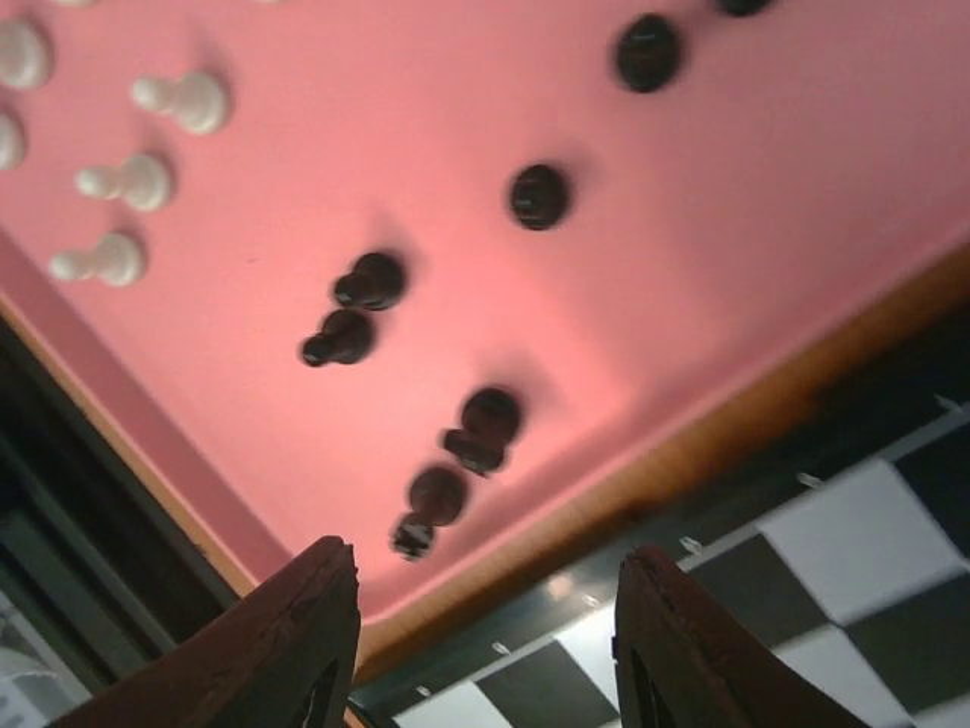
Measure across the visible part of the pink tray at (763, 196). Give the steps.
Actual size: about 23.4 cm
Edge pixels: (14, 310), (857, 310)
Size in pixels = 857 - 14 = 843 px
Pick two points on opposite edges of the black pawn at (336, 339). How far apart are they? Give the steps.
Actual size: about 1.4 cm
Edge pixels: (334, 313), (339, 363)
Size in pixels = sqrt((339 - 334)^2 + (363 - 313)^2) = 50 px
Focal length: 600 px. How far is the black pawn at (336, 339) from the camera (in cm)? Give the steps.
Distance = focal length * actual size / size in pixels = 600 * 1.4 / 50 = 16.8 cm
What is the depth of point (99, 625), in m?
0.233
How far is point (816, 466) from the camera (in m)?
0.136
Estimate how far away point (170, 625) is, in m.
0.226
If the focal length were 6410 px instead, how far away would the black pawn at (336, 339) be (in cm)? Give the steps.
Distance = focal length * actual size / size in pixels = 6410 * 1.4 / 50 = 179.5 cm
